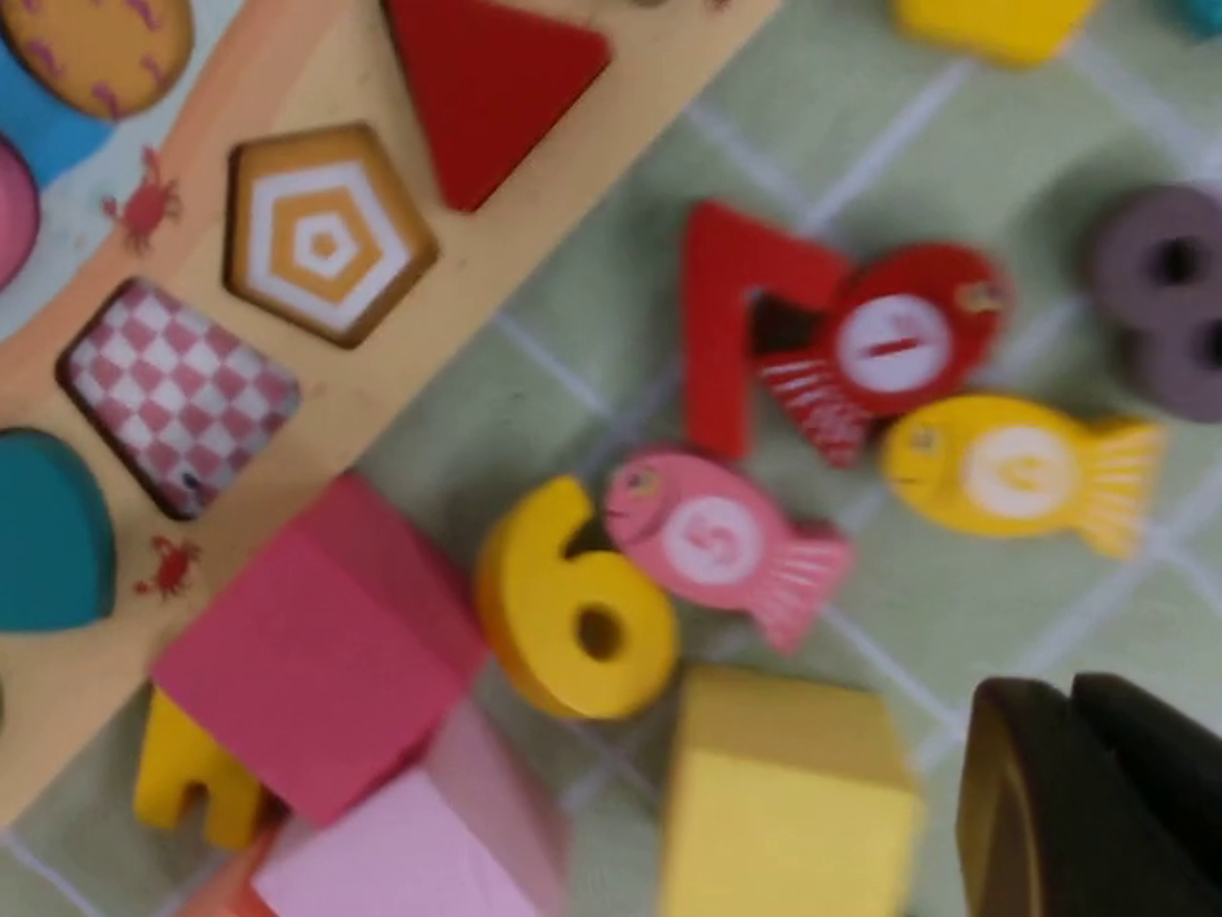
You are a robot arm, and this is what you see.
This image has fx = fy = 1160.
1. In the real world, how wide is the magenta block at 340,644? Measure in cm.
The magenta block at 340,644: about 4.5 centimeters.
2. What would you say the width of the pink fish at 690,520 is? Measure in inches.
About 0.9 inches.
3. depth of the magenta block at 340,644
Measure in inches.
The camera is 6.9 inches from the magenta block at 340,644.
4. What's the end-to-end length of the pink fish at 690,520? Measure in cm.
4.0 centimeters, roughly.
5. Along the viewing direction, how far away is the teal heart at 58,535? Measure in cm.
It's about 19.7 centimeters away.
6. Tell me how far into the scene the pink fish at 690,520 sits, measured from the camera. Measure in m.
About 0.184 meters.
